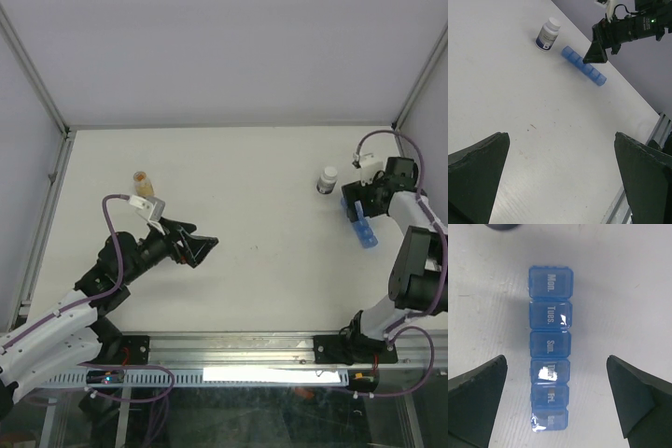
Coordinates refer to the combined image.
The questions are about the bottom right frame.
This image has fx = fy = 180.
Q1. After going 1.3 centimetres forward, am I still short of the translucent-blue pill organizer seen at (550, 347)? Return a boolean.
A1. true

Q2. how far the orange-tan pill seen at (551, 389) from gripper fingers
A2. 0.054 metres

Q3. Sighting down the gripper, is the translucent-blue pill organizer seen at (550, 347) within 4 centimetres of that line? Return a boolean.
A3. true

